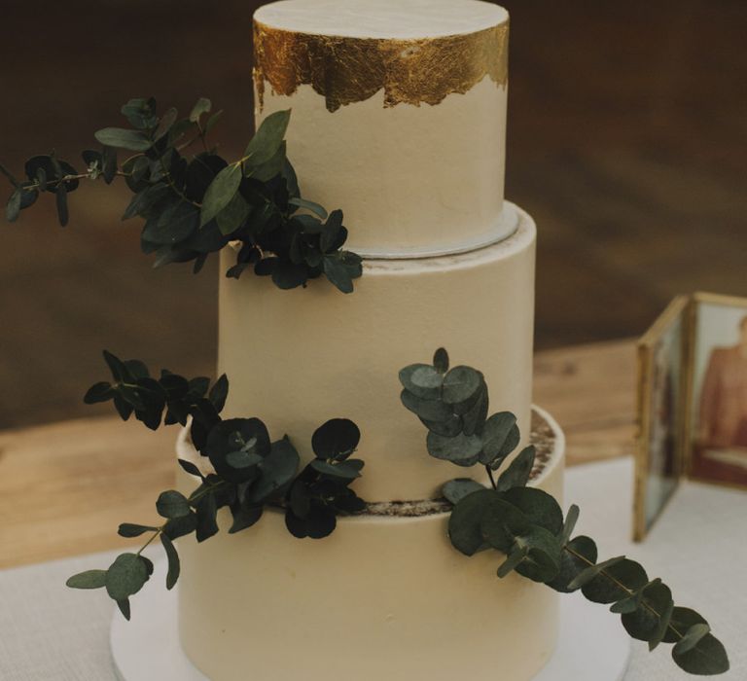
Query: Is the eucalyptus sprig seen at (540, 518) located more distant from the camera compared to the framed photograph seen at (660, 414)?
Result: No.
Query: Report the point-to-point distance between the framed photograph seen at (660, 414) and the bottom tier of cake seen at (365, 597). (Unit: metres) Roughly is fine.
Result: 0.4 meters.
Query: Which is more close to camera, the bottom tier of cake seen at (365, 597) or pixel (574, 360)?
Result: The bottom tier of cake seen at (365, 597).
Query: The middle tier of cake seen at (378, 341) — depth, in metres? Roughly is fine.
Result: 1.2 meters.
